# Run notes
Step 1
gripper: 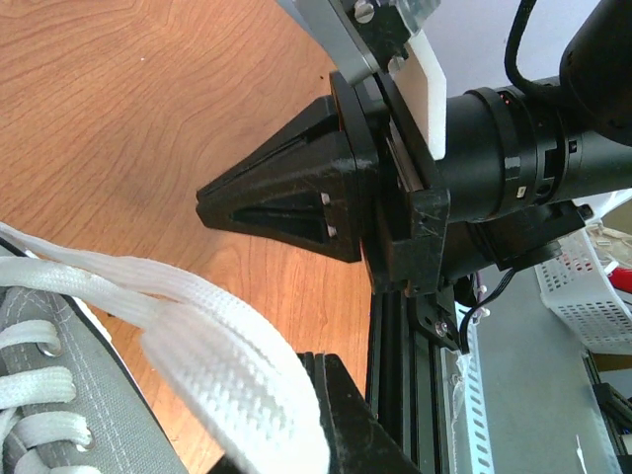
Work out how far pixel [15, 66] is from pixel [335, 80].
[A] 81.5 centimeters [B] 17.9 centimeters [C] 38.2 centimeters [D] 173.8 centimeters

B

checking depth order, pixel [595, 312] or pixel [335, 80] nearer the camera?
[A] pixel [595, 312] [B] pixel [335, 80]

B

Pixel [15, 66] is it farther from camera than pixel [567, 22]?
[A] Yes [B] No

B

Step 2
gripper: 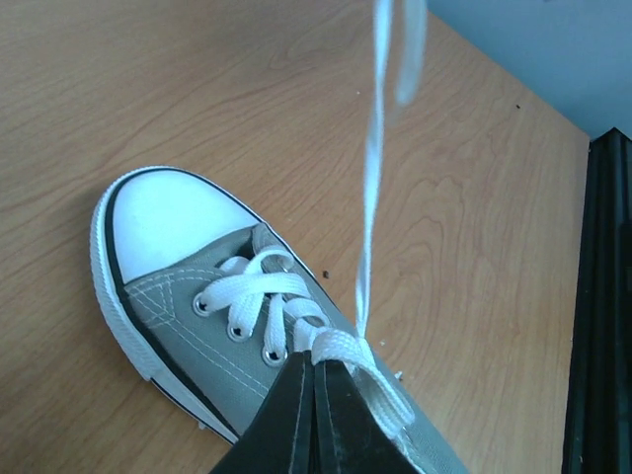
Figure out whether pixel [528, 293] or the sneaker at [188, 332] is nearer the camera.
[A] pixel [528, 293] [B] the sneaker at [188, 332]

B

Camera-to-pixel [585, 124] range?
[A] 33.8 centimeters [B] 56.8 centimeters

B

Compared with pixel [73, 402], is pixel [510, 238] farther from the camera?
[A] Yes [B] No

A

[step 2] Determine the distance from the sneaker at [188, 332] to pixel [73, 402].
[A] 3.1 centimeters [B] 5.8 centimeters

B

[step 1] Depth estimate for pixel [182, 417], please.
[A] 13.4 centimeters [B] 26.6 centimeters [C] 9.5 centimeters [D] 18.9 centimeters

D

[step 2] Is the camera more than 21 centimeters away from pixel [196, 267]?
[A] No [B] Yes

A

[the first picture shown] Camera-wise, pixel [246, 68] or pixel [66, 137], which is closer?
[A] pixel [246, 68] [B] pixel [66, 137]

B

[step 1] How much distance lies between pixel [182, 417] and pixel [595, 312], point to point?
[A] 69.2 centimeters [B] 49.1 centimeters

A

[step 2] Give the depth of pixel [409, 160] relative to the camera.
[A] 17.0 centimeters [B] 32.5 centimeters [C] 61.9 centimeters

B

